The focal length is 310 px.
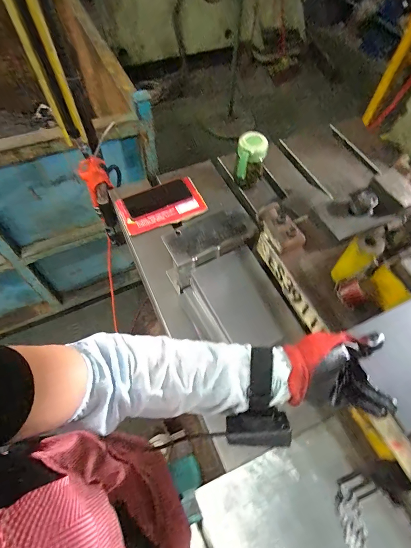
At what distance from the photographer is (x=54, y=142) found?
2.883ft

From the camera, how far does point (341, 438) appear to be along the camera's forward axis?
1.674 feet

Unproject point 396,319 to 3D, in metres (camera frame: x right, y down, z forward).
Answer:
(0.238, 0.056, 0.385)

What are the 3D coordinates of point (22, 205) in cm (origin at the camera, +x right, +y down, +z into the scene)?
(-65.1, -24.5, 109.3)

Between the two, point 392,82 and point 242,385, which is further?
point 392,82

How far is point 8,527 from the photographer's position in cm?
17.7

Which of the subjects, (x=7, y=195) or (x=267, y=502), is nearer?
(x=267, y=502)

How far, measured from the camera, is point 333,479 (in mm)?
478

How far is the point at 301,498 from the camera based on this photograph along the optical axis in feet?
1.53

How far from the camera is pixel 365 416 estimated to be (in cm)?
47.1

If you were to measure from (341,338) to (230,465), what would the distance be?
11.32 inches

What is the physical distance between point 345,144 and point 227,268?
23.85 inches

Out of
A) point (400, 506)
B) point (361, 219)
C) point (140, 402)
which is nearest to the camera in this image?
point (140, 402)

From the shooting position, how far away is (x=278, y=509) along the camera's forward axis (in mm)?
462

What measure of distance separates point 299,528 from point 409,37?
4.074 feet

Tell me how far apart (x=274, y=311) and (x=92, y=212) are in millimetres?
957

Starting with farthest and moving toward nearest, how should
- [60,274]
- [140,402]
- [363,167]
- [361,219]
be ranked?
[60,274] → [363,167] → [361,219] → [140,402]

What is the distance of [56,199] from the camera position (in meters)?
1.13

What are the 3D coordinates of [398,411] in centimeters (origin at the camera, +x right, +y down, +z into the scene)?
(21.5, 15.2, 34.3)

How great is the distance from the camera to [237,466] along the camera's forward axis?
0.49m

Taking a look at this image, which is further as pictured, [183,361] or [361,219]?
[361,219]

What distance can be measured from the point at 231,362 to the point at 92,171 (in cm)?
61.5

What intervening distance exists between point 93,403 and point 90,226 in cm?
105.9
